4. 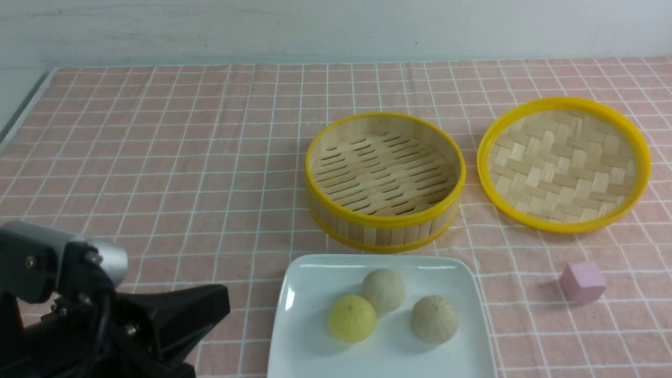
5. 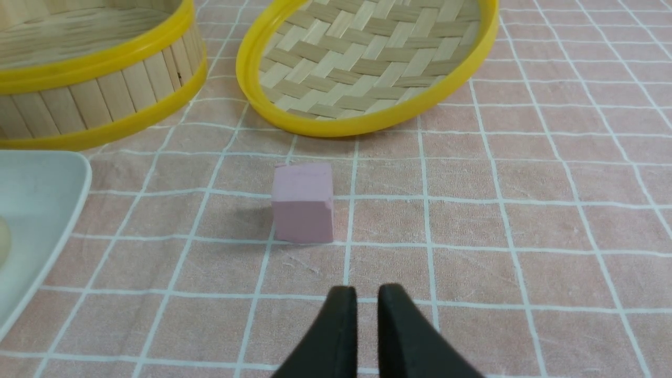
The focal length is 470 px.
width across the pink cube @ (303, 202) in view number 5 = 3.5 cm
